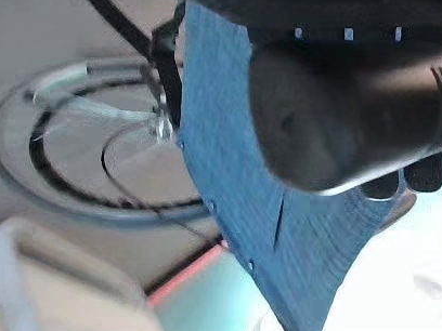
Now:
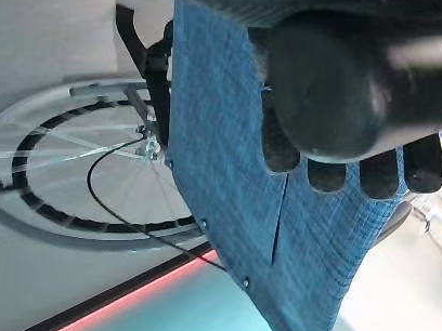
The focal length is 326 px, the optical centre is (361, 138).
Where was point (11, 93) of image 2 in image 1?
[28, 69]
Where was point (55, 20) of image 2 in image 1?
out of view
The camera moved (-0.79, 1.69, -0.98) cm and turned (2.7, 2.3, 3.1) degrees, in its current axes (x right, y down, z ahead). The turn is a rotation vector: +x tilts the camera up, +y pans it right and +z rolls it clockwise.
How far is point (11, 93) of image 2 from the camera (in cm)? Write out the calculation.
Match in image 1: (28, 69)
Lens distortion: too large to triangulate
Estimated depth ≈ 62.5 cm
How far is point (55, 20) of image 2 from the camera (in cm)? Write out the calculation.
Match in image 1: out of view, so can't triangulate
Estimated depth ≈ 61.7 cm
